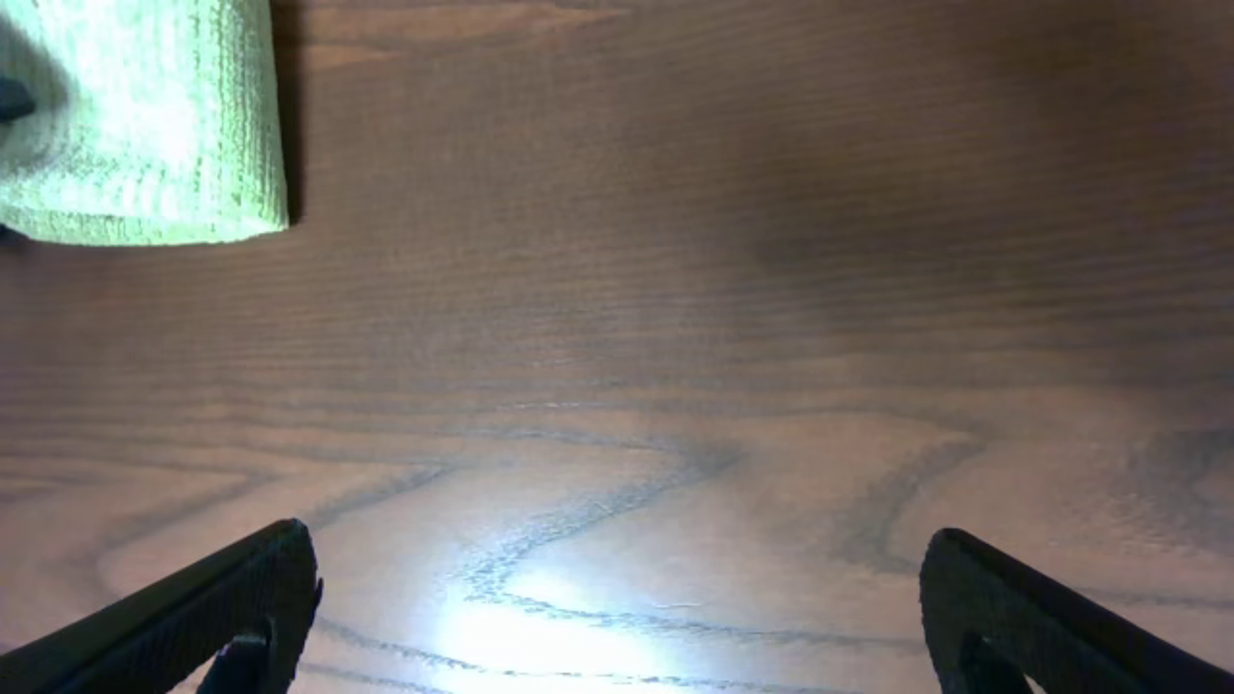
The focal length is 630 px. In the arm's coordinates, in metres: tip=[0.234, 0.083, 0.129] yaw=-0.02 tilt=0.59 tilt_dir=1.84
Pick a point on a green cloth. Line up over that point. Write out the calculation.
Green cloth: pixel (143, 155)
Where the gripper would land: (683, 487)
Offset right in the picture ≈ -0.214 m
Offset up in the picture ≈ 0.130 m
Picture right, in the arm's axes = (cos(yaw), sin(yaw)) = (cos(-0.02), sin(-0.02)) = (1.000, -0.020)
Picture up, in the arm's axes = (-sin(yaw), cos(yaw)) = (0.020, 1.000)
Move = offset right * picture right + offset up * picture up = -0.214 * (1.000, -0.020) + 0.130 * (0.020, 1.000) = (-0.211, 0.134) m
Target = tip + move = (0.234, 0.083) + (-0.211, 0.134) = (0.023, 0.217) m
Distance to move = sqrt((-0.211)^2 + 0.134^2) = 0.250 m
Already lined up (within 0.02 m)? 0.250 >= 0.02, so no
